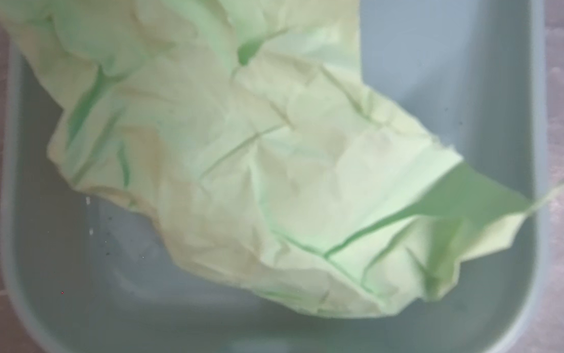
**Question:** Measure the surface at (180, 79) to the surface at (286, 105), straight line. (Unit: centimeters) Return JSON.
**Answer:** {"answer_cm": 2.1}

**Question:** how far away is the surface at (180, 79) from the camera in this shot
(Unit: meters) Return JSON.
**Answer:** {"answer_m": 0.064}

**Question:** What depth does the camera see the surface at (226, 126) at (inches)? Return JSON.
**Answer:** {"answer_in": 2.5}

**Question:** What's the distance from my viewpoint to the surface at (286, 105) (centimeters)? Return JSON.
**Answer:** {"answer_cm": 6.3}

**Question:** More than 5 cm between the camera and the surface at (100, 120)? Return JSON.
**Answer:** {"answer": true}

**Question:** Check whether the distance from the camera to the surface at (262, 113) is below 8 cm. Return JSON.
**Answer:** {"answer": true}

